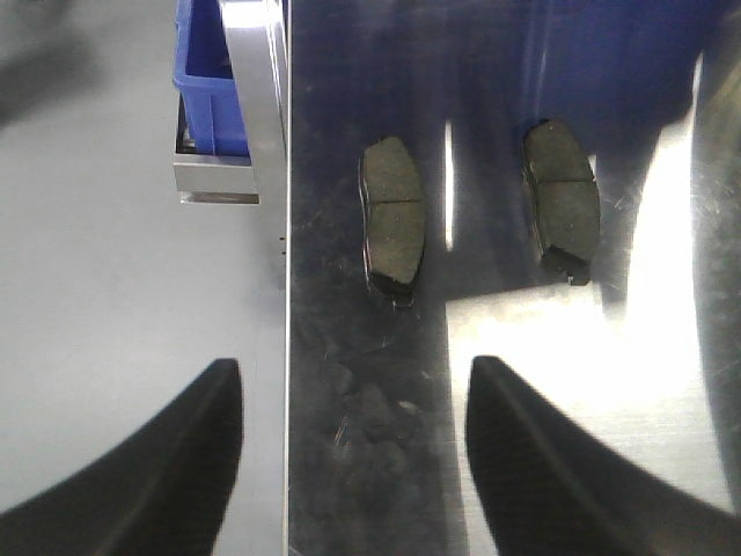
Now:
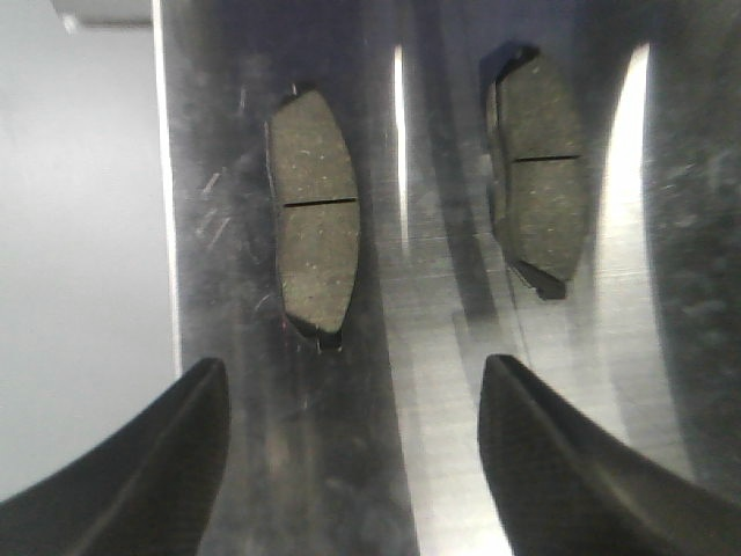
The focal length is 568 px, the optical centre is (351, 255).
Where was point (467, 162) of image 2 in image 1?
[504, 187]
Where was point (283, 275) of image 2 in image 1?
[369, 245]
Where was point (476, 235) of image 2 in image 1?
[515, 235]
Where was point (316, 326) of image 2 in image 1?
[393, 279]
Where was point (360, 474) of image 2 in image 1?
[428, 400]
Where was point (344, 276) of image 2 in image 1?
[414, 247]
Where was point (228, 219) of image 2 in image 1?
[330, 217]
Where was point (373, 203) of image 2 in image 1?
[434, 211]
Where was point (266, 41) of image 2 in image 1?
[361, 115]
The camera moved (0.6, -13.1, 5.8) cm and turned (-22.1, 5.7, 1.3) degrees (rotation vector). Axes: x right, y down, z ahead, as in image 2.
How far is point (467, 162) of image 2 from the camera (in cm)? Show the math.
Same point in image 1: (504, 187)
Lens distortion: small
Without the rotation = (504, 187) rotated by (22.1, -5.7, -1.3) degrees = (456, -58)
Disparity in y = -58 − 162 = -220 px
Pixels from centre = -58 − 255 = -313 px
Depth = (focal length × move down − pixels from centre × move ahead) / disparity = (568 × (-13.1) − (-313) × 5.8) / (-220) = (-7440.8 − (-1815.4)) / (-220) = -5625.4 / (-220) = 25.6 cm
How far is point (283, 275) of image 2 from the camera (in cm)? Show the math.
Same point in image 1: (369, 245)
Lens distortion: small
Without the rotation = (369, 245) rotated by (22.1, -5.7, -1.3) degrees = (308, 12)
Disparity in y = 12 − 275 = -263 px
Pixels from centre = 12 − 255 = -243 px
Depth = (focal length × move down − pixels from centre × move ahead) / disparity = (568 × (-13.1) − (-243) × 5.8) / (-263) = (-7440.8 − (-1409.4)) / (-263) = -6031.4 / (-263) = 22.9 cm
